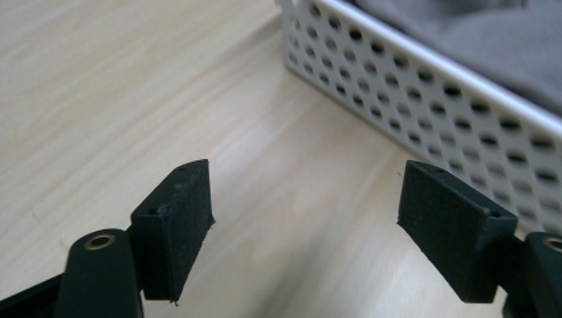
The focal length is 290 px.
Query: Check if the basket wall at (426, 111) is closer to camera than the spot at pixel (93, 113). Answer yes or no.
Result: Yes
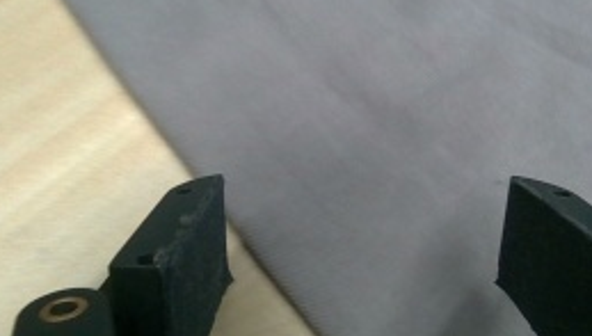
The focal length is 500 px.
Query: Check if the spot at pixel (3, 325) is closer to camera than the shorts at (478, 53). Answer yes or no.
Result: Yes
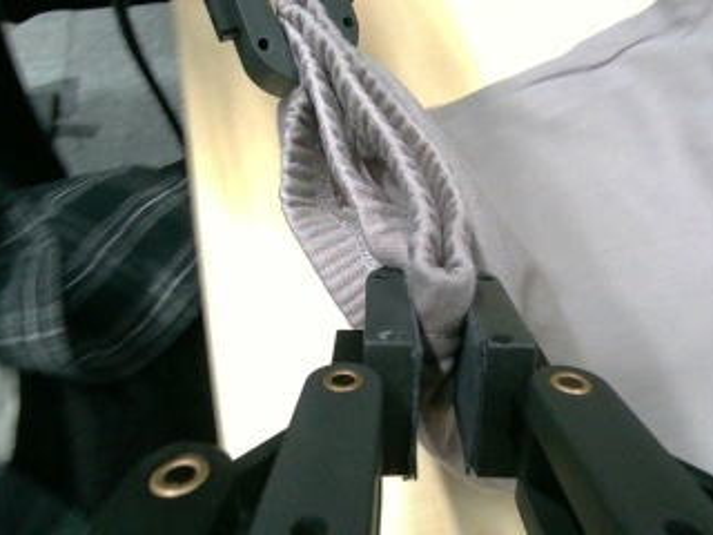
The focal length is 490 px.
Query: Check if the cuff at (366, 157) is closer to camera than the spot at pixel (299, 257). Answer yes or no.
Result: Yes
